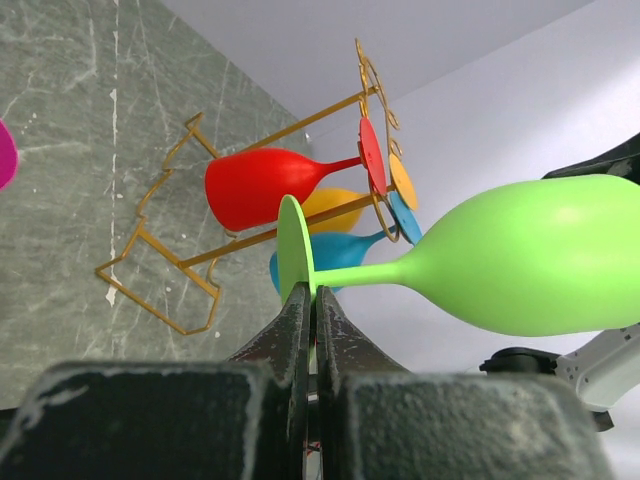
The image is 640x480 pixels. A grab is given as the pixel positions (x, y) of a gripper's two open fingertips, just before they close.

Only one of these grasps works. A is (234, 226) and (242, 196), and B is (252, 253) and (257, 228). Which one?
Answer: B

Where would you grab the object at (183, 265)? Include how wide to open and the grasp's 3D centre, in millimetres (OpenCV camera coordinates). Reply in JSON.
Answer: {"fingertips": [[245, 250], [251, 219]], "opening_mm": 49, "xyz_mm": [-83, -10, 460]}

